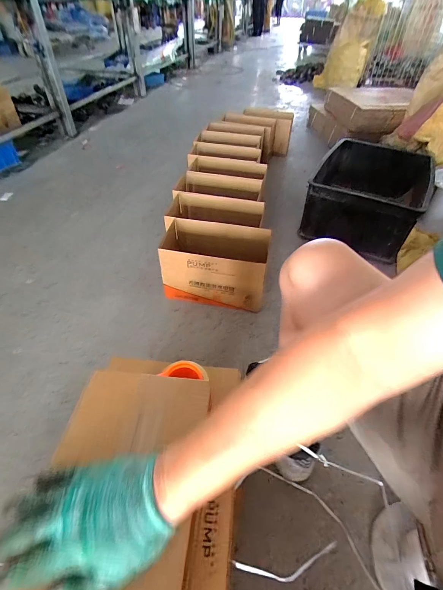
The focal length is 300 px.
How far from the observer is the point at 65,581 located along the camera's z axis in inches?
10.39

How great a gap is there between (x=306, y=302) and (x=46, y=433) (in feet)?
2.314

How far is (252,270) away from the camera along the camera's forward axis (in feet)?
2.911

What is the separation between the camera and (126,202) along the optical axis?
4.644ft

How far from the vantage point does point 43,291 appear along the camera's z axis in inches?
42.43

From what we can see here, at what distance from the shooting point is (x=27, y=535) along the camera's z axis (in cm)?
28.6

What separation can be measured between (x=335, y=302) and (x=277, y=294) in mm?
628

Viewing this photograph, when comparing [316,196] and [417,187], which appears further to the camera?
[417,187]

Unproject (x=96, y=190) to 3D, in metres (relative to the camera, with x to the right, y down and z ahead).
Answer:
(-0.790, -0.661, 1.893)

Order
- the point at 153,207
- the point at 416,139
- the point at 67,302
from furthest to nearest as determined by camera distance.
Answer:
the point at 416,139
the point at 153,207
the point at 67,302

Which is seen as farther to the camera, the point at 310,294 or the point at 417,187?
the point at 417,187

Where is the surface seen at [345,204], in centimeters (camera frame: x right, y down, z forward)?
(48.6, -35.6, 118.0)

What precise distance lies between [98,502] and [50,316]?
2.781ft

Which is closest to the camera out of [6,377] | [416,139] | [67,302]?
[6,377]

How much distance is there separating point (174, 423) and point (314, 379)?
20.9cm

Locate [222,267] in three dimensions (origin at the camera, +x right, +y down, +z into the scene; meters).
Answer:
(0.003, -0.082, 0.893)

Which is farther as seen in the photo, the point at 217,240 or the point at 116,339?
the point at 217,240

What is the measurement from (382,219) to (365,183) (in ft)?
2.138

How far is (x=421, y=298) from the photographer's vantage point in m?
0.251

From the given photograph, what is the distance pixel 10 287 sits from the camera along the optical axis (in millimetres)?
1088

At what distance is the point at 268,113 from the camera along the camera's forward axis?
6.122 feet

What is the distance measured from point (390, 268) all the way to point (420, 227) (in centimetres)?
24.1

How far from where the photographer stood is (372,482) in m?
0.663
